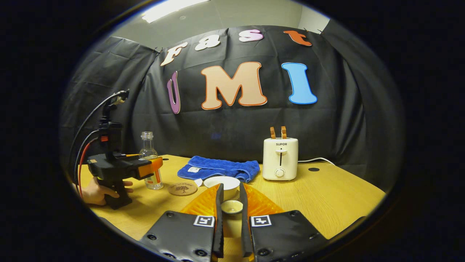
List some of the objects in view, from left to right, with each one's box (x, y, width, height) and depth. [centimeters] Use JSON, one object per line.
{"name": "colorful letter cutout", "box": [167, 71, 14, 43], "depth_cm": 75.9}
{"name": "round wooden coaster", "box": [168, 183, 29, 13], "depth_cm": 30.9}
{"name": "blue towel", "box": [178, 156, 82, 27], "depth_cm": 50.3}
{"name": "colorful letter cutout", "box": [201, 61, 66, 49], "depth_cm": 59.8}
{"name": "white toaster", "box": [262, 138, 36, 42], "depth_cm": 36.6}
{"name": "colorful letter cutout", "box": [282, 63, 35, 41], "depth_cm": 51.6}

